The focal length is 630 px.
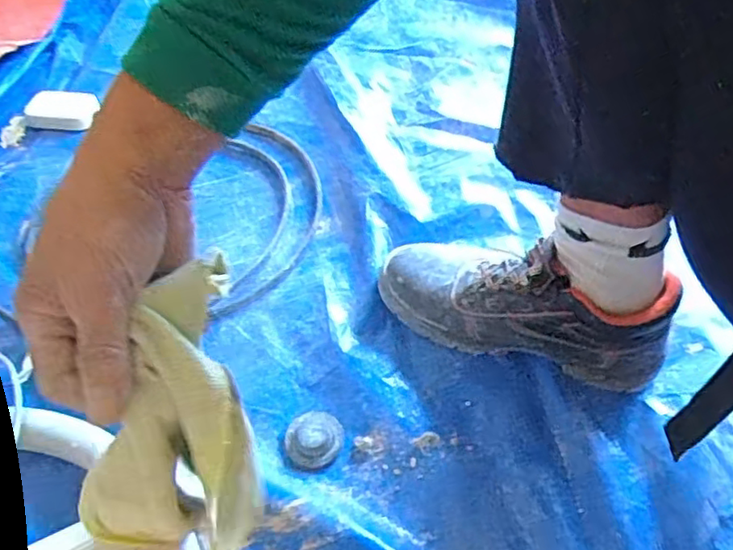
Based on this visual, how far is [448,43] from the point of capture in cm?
89.7

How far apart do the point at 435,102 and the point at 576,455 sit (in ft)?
1.57

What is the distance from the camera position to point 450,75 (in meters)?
0.86

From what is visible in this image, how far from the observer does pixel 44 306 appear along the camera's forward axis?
0.32m

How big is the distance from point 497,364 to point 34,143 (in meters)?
0.64

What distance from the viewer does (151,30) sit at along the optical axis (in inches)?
12.39

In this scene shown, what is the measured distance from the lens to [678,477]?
0.56 meters

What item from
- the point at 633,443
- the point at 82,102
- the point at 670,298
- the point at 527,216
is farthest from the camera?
the point at 82,102

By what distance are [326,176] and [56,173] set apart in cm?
33.2

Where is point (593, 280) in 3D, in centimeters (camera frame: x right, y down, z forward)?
(18.7, 0.4, 52.1)

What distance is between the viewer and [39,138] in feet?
2.69

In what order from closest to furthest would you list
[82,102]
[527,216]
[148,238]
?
1. [148,238]
2. [527,216]
3. [82,102]

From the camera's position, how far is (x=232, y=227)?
72.9cm

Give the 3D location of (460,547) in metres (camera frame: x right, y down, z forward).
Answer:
(0.079, 0.230, 0.532)

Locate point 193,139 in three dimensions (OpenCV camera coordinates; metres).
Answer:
(-0.093, -0.073, 0.337)

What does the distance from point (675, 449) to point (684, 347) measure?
14.7 cm

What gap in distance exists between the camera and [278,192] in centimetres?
77.2

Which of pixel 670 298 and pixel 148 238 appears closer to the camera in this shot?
pixel 148 238

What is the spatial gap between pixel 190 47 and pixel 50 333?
0.16 m

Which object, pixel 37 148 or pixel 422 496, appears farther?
pixel 37 148

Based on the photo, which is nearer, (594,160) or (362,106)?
(594,160)

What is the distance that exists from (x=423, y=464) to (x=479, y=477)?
52mm

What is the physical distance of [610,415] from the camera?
59.7 centimetres
